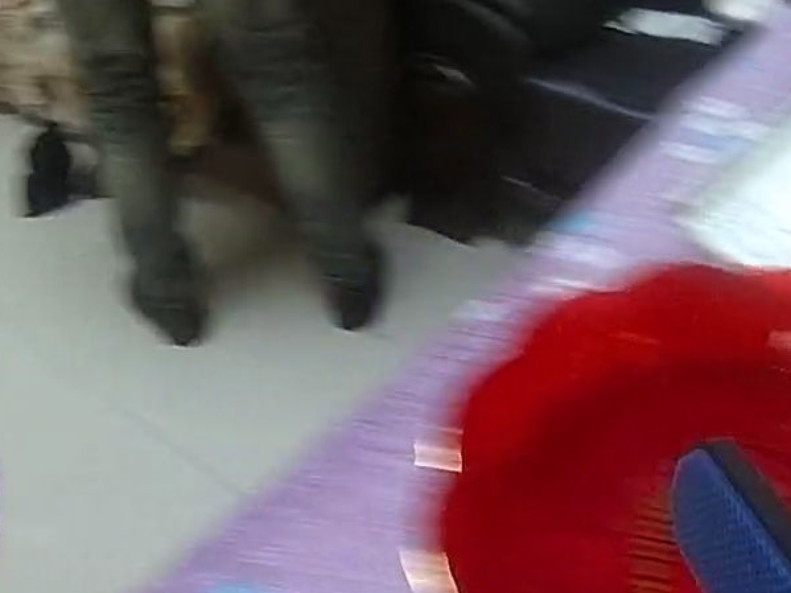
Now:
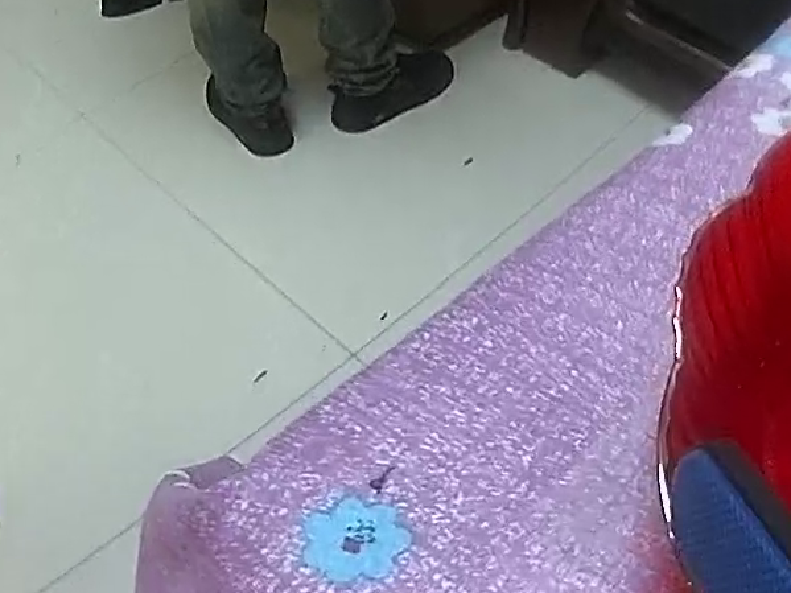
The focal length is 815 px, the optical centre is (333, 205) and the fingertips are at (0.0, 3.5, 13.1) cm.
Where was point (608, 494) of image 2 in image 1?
[426, 573]
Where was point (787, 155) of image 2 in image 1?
[539, 323]
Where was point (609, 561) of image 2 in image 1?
out of view
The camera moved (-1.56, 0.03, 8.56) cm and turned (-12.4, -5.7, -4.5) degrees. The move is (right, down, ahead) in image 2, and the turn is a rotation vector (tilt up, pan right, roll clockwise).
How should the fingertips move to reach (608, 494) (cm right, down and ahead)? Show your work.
Match in image 1: (426, 573)
Lens distortion: too large to triangulate
Estimated depth ≈ 16.4 cm
Right of the camera ≈ 6.0 cm
Down from the camera ≈ 6.4 cm
Offset = (right, down, depth) - fingertips = (6.0, 6.4, 16.4) - (0.0, 3.5, 13.1) = (6.0, 2.9, 3.3) cm
Is that point where the fingertips would close? no
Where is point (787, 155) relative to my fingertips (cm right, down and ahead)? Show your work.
Match in image 1: (539, 323)
Lens distortion: too large to triangulate
Estimated depth ≈ 16.9 cm
Right of the camera ≈ 10.6 cm
Down from the camera ≈ -1.2 cm
Offset = (right, down, depth) - fingertips = (10.6, -1.2, 16.9) - (0.0, 3.5, 13.1) = (10.6, -4.7, 3.8) cm
Is that point where the fingertips would close? no
